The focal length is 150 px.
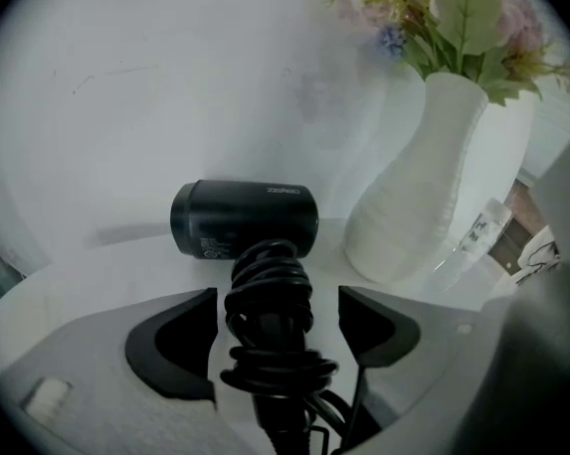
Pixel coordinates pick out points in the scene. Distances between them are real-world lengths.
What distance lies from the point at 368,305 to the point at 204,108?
23.9 cm

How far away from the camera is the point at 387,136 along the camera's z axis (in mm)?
177

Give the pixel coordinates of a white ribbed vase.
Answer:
(417, 202)

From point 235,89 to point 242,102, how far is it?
0.054 feet

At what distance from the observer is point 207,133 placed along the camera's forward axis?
0.480 ft

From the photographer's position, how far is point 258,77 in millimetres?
115

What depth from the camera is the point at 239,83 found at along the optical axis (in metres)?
0.116

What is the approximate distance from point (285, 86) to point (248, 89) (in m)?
0.042

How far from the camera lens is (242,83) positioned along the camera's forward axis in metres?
0.117

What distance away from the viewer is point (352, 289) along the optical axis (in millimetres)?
109

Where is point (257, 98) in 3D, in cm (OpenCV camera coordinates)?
(-3.2, -14.1, 13.1)

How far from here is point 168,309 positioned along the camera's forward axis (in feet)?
0.243

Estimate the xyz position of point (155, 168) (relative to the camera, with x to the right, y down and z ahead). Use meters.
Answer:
(-0.177, -0.077, 0.158)

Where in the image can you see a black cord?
(268, 306)

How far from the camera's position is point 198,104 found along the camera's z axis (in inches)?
4.82

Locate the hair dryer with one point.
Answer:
[247, 220]

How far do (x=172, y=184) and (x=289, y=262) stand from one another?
7.72 inches
